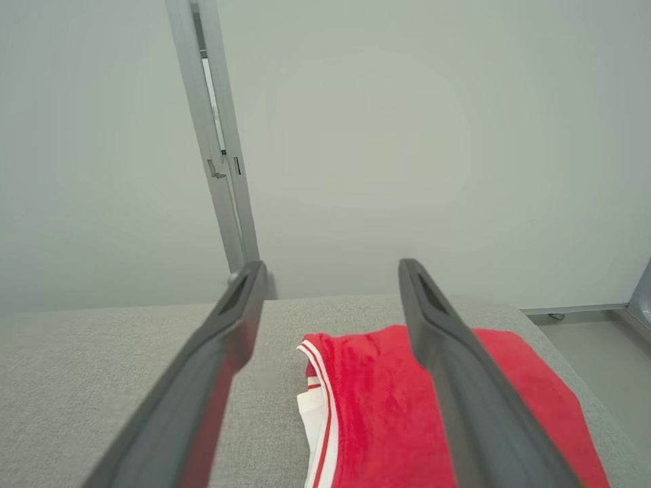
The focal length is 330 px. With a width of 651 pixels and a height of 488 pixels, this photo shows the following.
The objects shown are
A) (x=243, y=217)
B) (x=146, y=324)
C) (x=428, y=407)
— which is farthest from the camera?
(x=243, y=217)

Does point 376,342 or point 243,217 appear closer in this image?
point 376,342

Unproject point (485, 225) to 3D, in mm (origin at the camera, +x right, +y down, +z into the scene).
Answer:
(303, -36, 635)

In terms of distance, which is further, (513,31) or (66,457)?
(513,31)

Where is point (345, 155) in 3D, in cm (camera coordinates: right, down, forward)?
(3.3, -14.3, 53.7)

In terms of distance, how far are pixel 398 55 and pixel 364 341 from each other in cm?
40.0

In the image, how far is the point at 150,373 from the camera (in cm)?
31.7

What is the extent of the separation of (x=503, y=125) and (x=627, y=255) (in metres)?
0.458

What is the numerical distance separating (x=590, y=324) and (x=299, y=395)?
888 mm

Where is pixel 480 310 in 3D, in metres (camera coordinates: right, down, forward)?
(0.199, 0.086, 0.429)

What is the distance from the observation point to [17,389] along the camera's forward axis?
302 mm

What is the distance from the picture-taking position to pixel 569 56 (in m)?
0.490

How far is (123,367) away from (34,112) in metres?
0.387

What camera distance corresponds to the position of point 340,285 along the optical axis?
0.682 meters

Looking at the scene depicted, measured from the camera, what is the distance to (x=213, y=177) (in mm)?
516

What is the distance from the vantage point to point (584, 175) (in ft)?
1.949

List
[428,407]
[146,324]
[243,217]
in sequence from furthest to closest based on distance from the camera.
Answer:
[243,217] → [146,324] → [428,407]

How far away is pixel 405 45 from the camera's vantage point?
18.07 inches

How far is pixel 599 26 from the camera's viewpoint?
0.468 m

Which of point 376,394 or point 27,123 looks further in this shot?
point 27,123

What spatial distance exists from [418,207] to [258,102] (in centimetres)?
32.4

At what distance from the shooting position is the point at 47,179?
495 mm
